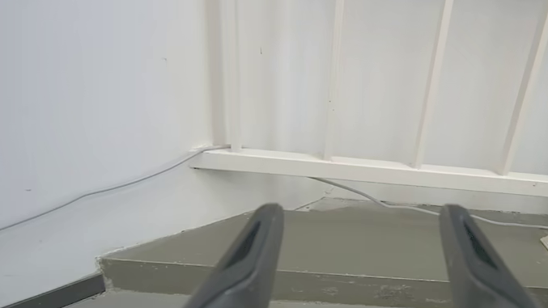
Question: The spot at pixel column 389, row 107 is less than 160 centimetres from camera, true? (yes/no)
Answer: yes

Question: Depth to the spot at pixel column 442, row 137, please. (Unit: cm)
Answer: 101.2 centimetres

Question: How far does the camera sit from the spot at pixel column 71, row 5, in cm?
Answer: 64.8 centimetres

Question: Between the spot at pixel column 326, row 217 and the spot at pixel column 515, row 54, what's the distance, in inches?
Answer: 24.2 inches

